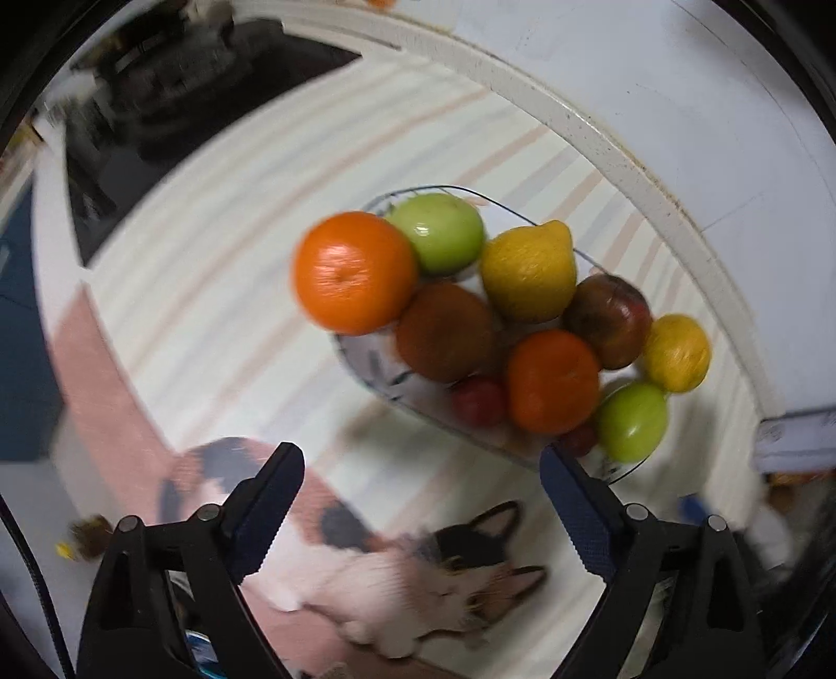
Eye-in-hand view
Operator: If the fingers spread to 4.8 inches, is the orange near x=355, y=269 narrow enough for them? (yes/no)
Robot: Yes.
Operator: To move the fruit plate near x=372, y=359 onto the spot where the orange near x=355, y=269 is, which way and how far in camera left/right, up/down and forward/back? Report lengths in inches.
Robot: Left 0.0 inches, up 1.6 inches, back 2.0 inches.
